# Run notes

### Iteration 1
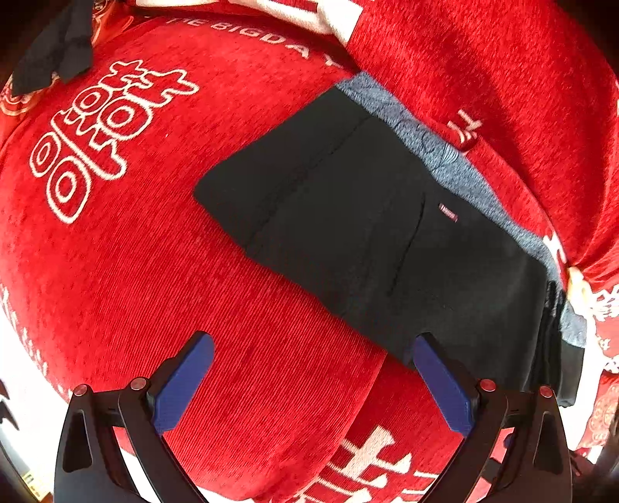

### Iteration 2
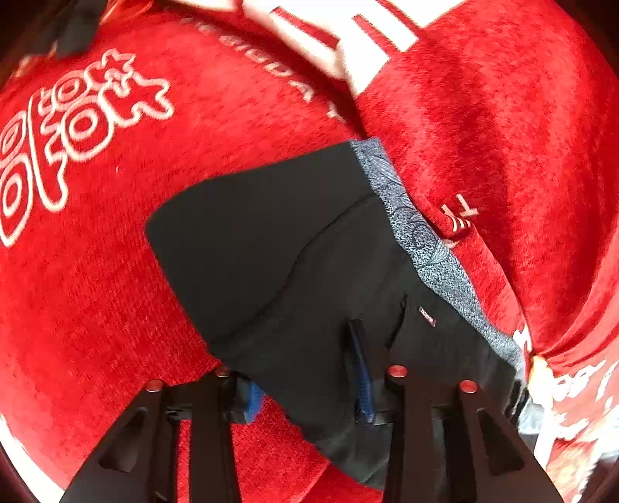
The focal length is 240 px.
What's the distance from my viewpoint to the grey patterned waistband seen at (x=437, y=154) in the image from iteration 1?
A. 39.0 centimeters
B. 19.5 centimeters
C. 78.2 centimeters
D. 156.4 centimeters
B. 19.5 centimeters
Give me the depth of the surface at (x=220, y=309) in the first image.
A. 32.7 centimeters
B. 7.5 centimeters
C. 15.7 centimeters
C. 15.7 centimeters
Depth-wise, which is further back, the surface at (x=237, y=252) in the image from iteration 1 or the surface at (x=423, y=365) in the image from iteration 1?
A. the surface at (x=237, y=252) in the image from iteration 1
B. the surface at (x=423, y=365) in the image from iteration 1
A. the surface at (x=237, y=252) in the image from iteration 1
